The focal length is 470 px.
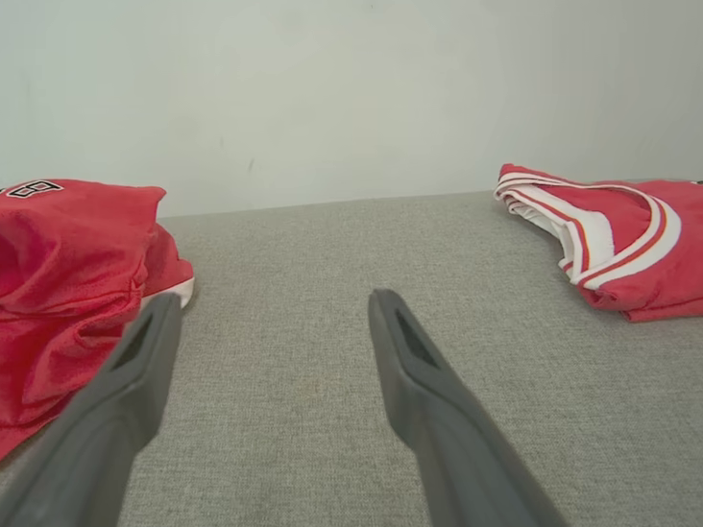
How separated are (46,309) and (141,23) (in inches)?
17.87

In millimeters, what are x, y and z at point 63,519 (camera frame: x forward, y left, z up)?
(52, 35, -32)

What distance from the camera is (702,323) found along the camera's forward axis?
0.876ft

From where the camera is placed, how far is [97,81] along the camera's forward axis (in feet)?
1.824

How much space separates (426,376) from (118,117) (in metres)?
0.615

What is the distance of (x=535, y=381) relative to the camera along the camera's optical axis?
233 mm

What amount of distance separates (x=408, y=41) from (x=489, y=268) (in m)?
0.344

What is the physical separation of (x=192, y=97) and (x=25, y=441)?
1.541 feet

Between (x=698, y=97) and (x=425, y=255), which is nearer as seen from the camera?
(x=425, y=255)

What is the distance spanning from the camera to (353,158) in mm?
609

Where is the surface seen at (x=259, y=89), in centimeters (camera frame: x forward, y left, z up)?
(56.9, 11.0, 21.0)

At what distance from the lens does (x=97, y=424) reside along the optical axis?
0.065m

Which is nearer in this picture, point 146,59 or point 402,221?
point 402,221

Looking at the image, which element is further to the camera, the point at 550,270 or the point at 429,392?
the point at 550,270

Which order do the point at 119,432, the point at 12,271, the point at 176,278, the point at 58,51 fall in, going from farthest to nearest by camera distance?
the point at 58,51 > the point at 176,278 > the point at 12,271 > the point at 119,432

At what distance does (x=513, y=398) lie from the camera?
225mm

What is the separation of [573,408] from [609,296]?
0.071 m

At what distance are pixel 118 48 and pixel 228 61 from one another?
0.435 ft

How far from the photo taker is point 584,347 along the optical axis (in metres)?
0.254

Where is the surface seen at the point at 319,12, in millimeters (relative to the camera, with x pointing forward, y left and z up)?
(537, 36, 279)

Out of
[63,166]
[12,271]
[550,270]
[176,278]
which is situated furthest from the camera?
[63,166]

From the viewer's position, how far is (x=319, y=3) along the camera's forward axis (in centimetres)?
53.3

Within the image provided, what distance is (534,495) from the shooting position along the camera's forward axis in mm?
64
